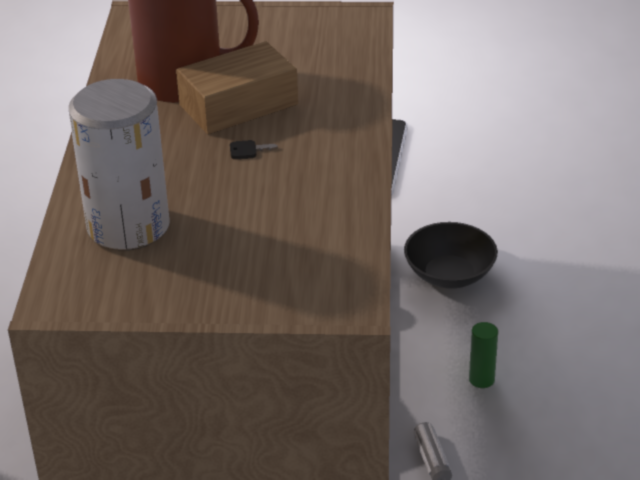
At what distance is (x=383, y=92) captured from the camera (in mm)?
1315

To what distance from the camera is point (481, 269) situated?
5.196 feet

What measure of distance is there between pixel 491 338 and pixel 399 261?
0.745 ft

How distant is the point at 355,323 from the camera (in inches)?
42.13

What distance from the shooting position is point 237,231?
116.0 centimetres

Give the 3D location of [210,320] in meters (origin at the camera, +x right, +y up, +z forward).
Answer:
(-0.081, -0.060, 1.076)

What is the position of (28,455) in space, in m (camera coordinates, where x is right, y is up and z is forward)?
(-0.279, -0.207, 1.395)

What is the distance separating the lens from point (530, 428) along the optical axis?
4.623 feet

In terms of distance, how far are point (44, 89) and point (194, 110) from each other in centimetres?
68.7

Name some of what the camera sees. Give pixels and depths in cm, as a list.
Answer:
- key [248, 149]: 124.2 cm
- cylinder [483, 354]: 142.4 cm

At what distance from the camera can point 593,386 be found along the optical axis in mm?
1452

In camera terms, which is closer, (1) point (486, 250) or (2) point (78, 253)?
(2) point (78, 253)

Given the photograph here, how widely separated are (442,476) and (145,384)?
0.361 m

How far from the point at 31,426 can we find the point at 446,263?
605mm

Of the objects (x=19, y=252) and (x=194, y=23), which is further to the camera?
(x=19, y=252)

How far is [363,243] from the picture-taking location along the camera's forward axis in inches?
45.04

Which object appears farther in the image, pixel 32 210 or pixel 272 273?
pixel 32 210

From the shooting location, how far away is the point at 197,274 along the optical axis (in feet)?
3.670
